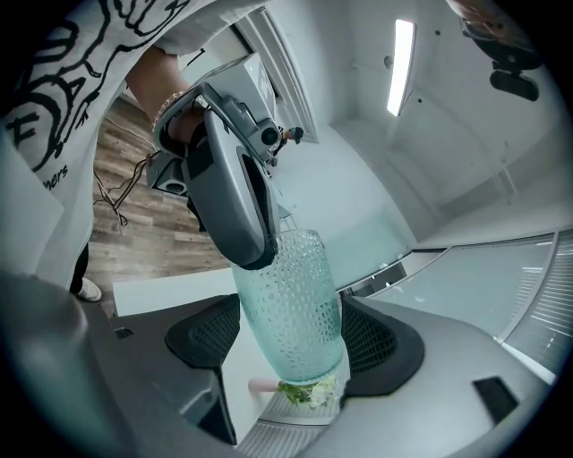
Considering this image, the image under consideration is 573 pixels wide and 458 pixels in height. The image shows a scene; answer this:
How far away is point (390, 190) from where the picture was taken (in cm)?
204.6

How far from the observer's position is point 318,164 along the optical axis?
260.7 centimetres

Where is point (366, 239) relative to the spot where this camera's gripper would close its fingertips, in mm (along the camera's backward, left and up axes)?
(-1983, -1345, -116)

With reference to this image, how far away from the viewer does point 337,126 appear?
101.64 inches

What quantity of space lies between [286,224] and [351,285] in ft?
5.332

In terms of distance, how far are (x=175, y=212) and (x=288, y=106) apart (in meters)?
2.717

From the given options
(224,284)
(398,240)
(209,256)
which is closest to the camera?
(224,284)

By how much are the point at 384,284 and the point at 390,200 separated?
4.981 ft

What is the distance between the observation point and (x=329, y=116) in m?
2.462

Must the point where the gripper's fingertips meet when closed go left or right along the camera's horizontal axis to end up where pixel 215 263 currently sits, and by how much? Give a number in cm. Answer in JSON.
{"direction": "left", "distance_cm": 80.4}

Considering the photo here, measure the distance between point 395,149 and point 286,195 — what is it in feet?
8.226

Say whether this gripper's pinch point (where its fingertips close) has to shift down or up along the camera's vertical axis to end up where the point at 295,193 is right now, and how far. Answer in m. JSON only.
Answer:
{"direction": "up", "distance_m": 0.777}

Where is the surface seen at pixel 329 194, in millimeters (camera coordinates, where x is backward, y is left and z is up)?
(-2435, -800, 653)

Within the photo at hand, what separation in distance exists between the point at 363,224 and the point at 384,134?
2.143 meters

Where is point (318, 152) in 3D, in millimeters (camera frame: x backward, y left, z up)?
(-2642, -665, 1653)

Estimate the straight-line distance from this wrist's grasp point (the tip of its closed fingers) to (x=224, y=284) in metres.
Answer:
0.546

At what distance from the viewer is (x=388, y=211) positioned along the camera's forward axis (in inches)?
79.44

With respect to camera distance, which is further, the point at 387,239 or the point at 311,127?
the point at 311,127

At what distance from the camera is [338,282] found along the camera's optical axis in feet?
7.052

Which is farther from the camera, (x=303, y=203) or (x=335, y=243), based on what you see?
(x=303, y=203)

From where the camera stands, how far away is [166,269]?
878mm

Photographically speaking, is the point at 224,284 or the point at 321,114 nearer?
the point at 224,284

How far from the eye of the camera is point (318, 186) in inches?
100.07

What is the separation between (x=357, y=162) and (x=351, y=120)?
1.276m

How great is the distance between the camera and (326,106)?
87.44 inches

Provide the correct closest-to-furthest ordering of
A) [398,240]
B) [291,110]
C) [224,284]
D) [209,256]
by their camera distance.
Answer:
1. [224,284]
2. [209,256]
3. [398,240]
4. [291,110]

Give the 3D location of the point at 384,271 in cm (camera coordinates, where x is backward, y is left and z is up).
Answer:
(-202.9, -171.3, -74.6)
